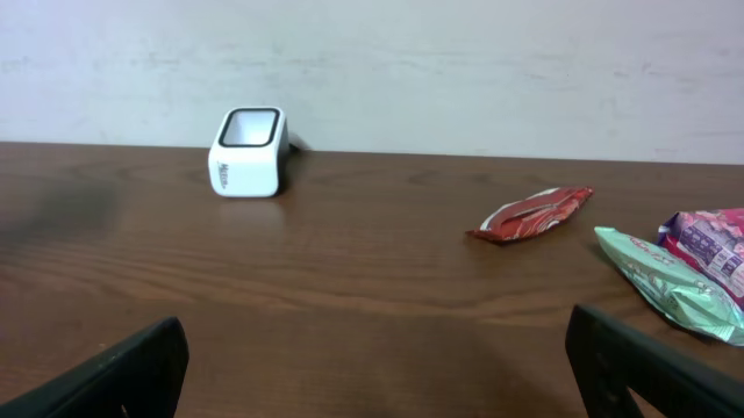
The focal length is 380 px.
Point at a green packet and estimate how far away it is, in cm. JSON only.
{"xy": [682, 294], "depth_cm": 27.4}
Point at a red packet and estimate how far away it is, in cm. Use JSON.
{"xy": [528, 216], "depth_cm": 40.3}
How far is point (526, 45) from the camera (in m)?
0.52
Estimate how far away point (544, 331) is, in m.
0.30
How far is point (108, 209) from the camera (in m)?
0.47
